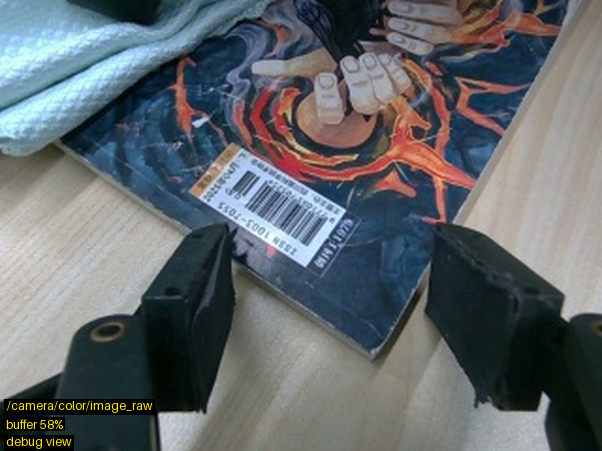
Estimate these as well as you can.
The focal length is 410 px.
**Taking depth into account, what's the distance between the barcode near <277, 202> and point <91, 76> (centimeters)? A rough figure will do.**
About 7 cm

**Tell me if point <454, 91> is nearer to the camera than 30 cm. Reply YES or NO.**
YES

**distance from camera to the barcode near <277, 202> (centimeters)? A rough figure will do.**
About 11 cm

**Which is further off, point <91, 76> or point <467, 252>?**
Point <91, 76>

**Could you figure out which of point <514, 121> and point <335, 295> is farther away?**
Point <514, 121>

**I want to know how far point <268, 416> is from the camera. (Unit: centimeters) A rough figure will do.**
About 10 cm

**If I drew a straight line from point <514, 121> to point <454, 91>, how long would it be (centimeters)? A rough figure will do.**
About 2 cm

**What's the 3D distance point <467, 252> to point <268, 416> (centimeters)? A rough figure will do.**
About 6 cm

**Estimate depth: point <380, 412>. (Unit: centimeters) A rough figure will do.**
About 10 cm

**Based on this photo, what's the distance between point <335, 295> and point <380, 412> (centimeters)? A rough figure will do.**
About 3 cm

